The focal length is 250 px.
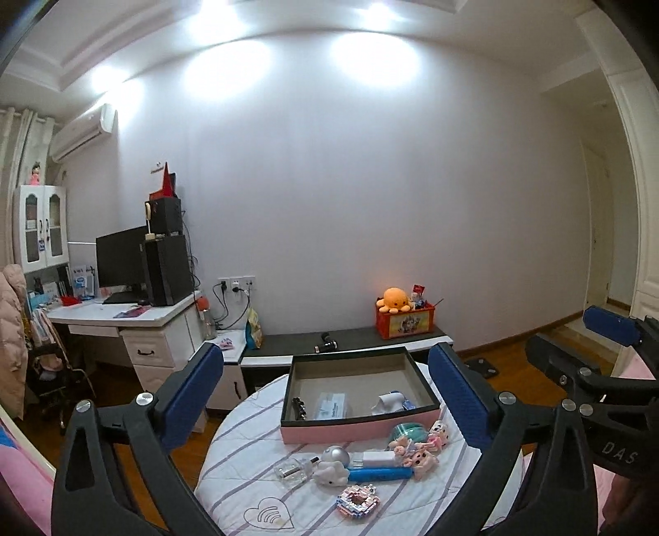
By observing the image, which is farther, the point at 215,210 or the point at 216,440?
the point at 215,210

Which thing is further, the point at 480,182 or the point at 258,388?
the point at 480,182

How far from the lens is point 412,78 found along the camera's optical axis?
1.341 meters

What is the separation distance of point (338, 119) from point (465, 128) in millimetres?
943

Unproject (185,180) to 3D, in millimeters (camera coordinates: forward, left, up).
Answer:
(1383, 883, 582)

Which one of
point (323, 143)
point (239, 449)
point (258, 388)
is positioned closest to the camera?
point (239, 449)

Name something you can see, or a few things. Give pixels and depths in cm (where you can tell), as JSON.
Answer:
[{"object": "round striped table", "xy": [255, 466], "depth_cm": 31.3}, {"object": "small glass bottle", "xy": [293, 470]}, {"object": "blue handle", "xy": [370, 473], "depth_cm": 27.9}, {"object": "black hair clip", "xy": [298, 407], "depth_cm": 46.1}, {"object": "white desk", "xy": [123, 317], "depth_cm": 98.6}, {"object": "pink block toy", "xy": [357, 500]}]

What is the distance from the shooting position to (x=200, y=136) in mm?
1340

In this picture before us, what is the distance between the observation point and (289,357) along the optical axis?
50.65 inches

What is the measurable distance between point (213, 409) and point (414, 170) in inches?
76.14

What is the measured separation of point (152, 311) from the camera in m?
1.087

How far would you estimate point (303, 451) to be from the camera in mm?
351

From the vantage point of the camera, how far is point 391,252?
153.9cm

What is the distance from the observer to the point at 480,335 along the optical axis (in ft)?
5.573

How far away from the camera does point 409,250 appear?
1546mm

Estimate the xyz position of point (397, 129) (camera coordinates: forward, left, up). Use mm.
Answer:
(1408, -476, 919)

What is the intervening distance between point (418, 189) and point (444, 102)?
76.0cm

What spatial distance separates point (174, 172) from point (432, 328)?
1836 millimetres
